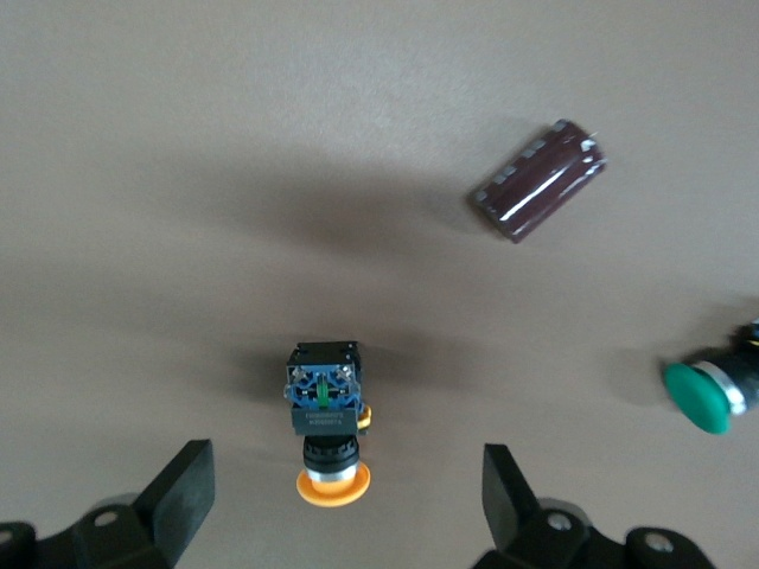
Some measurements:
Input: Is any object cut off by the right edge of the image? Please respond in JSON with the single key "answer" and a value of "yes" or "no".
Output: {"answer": "yes"}
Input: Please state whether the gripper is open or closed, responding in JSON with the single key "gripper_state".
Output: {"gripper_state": "open"}
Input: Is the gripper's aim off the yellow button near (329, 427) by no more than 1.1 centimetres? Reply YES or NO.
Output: NO.
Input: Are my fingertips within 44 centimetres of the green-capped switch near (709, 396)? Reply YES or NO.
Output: YES.
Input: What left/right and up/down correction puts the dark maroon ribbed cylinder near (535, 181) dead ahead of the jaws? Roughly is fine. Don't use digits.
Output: Eight centimetres right and ten centimetres up.
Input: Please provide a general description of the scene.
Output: The image shows a plain, pale surface on which several electrical-looking components are lying, with soft shadows around them. Among them are a push-button switch with a yellow-orange cap, a shiny dark maroon cylinder, and a green-capped part that is cut off by the right edge. Two black gripper fingers are visible along the bottom of the view.
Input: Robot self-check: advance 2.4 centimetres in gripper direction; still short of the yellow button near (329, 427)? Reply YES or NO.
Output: YES.
